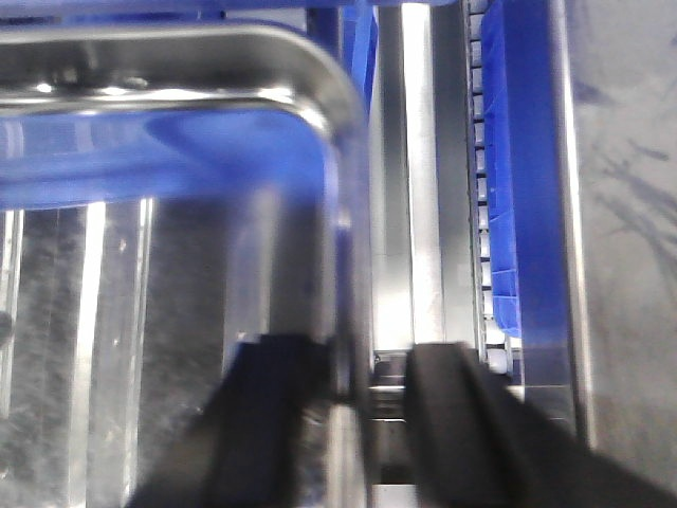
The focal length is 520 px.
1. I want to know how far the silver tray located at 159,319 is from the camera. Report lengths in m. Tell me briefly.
The depth of the silver tray located at 159,319 is 0.168 meters.
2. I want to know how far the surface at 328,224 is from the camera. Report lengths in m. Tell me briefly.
The depth of the surface at 328,224 is 0.136 meters.
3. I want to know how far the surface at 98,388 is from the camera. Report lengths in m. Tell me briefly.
The depth of the surface at 98,388 is 0.180 meters.
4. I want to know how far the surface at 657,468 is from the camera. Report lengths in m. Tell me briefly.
The depth of the surface at 657,468 is 0.110 meters.
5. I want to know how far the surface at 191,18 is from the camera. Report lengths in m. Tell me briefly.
The depth of the surface at 191,18 is 0.120 meters.
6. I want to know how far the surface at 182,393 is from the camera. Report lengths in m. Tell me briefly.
The depth of the surface at 182,393 is 0.168 meters.
